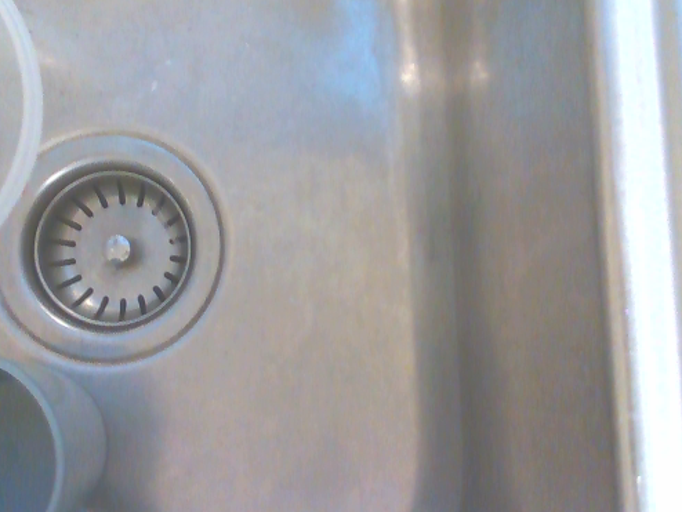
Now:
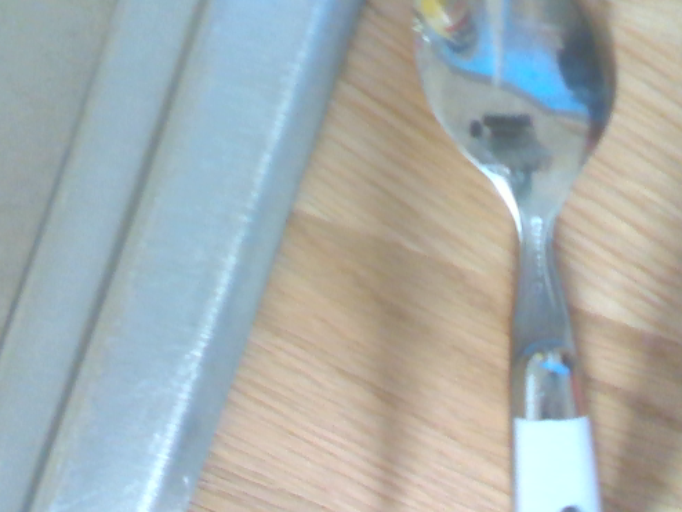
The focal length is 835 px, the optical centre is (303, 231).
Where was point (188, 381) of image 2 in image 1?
out of view
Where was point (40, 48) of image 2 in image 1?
[261, 2]
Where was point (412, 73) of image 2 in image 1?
out of view
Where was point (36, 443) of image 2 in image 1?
[658, 47]
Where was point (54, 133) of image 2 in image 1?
[298, 65]
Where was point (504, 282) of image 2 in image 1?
out of view
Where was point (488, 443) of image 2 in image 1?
out of view
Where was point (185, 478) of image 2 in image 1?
out of view
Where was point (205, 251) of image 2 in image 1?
out of view
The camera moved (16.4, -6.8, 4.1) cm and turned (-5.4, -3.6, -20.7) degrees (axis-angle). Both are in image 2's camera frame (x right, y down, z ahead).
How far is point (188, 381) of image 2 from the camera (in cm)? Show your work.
Match in image 1: out of view, so can't triangulate
Depth ~ 15.5 cm
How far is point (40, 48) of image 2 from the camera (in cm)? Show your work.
Match in image 1: (261, 2)
Lens distortion: small
Corrected for the turn = (261, 2) rotated by (5.4, 3.6, 20.7) degrees = (413, -75)
Disparity in x = 413 - 40 = 373 px
Pixels from centre = 413 - 303 = 110 px
Depth = (focal length * move right - pixels from centre * move ahead) / disparity = (835 * 16.4 - 110 * 4.1) / 373 = (13694 - 451) / 373 = 13243 / 373 = 35.5 cm
